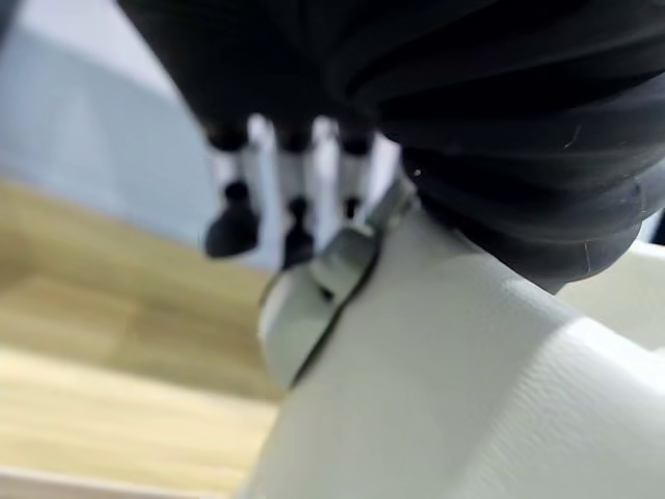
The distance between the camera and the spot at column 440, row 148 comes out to 7 cm.
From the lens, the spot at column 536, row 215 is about 7 cm away.
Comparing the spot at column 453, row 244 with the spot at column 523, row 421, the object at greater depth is the spot at column 453, row 244.
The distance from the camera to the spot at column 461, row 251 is 8 cm.
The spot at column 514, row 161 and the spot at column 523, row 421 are 5 cm apart.
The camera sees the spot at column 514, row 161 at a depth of 7 cm.
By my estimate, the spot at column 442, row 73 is 6 cm from the camera.
